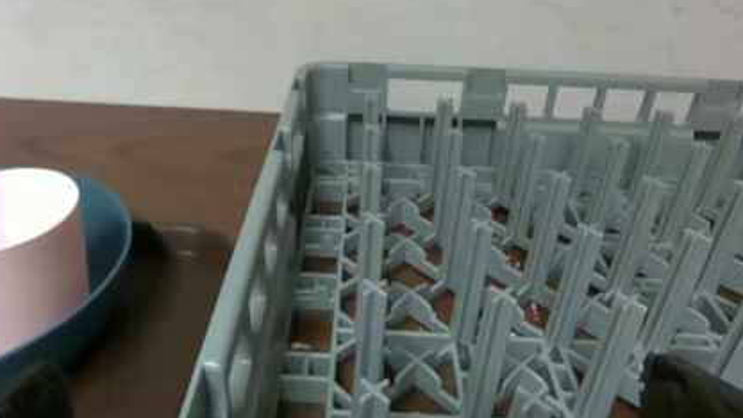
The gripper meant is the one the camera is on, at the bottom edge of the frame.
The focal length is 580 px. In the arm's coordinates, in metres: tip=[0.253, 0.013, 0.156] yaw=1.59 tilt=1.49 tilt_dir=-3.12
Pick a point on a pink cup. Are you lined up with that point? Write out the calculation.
Pink cup: pixel (24, 295)
Spot straight below the gripper: below the picture
Error right in the picture ≈ -0.152 m
Error up in the picture ≈ 0.149 m
Picture right, in the arm's axes = (cos(yaw), sin(yaw)) = (cos(1.59), sin(1.59)) = (-0.019, 1.000)
Picture up, in the arm's axes = (-sin(yaw), cos(yaw)) = (-1.000, -0.019)
Move = error right × picture right + error up × picture up = -0.152 × (-0.019, 1.000) + 0.149 × (-1.000, -0.019) = (-0.146, -0.155) m
Target = tip + move = (0.253, 0.013) + (-0.146, -0.155) = (0.107, -0.142) m
Length of the move = √((-0.146)² + (-0.155)²) = 0.213 m
Lined up (within 0.02 m)? 0.213 ≥ 0.02, so no
